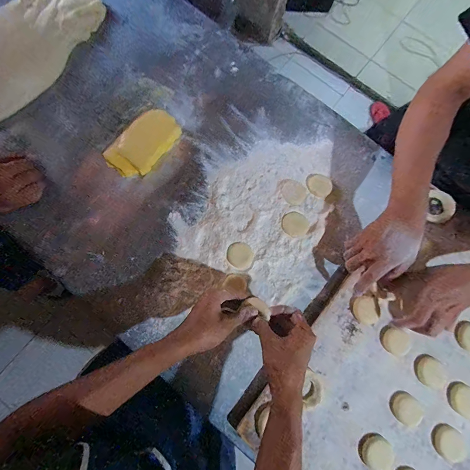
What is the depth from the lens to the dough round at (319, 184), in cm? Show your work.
Opposite edges: (306, 186), (333, 186)
Actual size across the view: about 5.4 cm
Size in the image = 333 - 306 = 27 px
Focal length: about 280 px
Depth = focal length * actual size / size in the image = 280 * 5.4 / 27 = 56.0 cm
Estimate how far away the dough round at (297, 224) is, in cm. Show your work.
Opposite edges: (281, 224), (310, 224)
Actual size across the view: about 5.6 cm
Size in the image = 310 - 281 = 29 px
Depth = focal length * actual size / size in the image = 280 * 5.6 / 29 = 54.1 cm
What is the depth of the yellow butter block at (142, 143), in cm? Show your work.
Opposite edges: (171, 115), (117, 171)
Actual size across the view: about 15.2 cm
Size in the image = sqrt((171 - 117)^2 + (171 - 115)^2) = 78 px
Depth = focal length * actual size / size in the image = 280 * 15.2 / 78 = 54.6 cm
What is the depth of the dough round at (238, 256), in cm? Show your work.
Opposite edges: (240, 241), (240, 271)
Actual size across the view: about 5.4 cm
Size in the image = 271 - 241 = 30 px
Depth = focal length * actual size / size in the image = 280 * 5.4 / 30 = 50.4 cm
